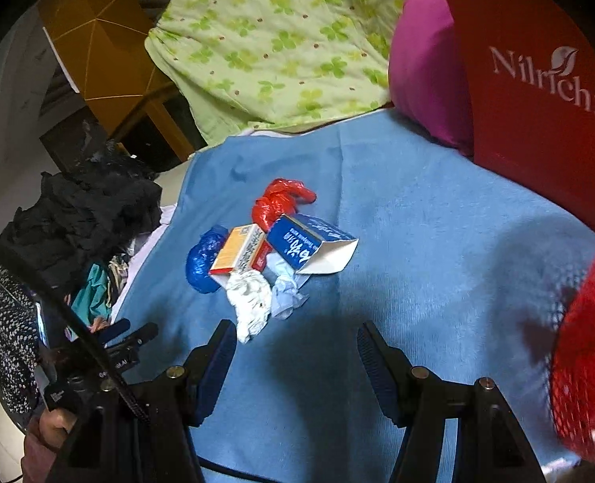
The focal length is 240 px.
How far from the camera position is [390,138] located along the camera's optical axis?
43.5cm

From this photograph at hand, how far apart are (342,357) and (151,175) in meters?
1.031

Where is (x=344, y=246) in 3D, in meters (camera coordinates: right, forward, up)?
(0.050, 0.256, -0.005)

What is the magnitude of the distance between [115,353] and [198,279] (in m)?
0.170

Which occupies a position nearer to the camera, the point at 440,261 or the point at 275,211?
the point at 440,261

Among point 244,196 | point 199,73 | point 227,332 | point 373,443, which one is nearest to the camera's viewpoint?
point 227,332

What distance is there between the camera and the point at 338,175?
40.1 centimetres

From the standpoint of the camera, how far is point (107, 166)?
0.778 metres

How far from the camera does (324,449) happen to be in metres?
0.140

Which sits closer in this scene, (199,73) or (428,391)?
(428,391)

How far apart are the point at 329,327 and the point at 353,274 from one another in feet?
0.201

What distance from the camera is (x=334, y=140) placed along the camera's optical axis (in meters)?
0.527

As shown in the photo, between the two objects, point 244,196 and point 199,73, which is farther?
point 199,73

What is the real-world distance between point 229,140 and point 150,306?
523 mm

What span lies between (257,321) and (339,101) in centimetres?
74.4

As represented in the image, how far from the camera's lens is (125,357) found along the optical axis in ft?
0.574

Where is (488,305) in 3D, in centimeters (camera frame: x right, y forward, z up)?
(16.5, 15.7, -5.2)

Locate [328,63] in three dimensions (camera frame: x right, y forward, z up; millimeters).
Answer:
(112, 704, 649)

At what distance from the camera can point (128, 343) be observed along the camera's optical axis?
192 mm

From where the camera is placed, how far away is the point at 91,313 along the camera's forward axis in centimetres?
45.0

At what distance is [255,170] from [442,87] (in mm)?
469

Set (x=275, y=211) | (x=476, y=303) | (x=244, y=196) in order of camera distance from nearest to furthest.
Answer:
(x=476, y=303), (x=275, y=211), (x=244, y=196)

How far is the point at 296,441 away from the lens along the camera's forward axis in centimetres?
15.2
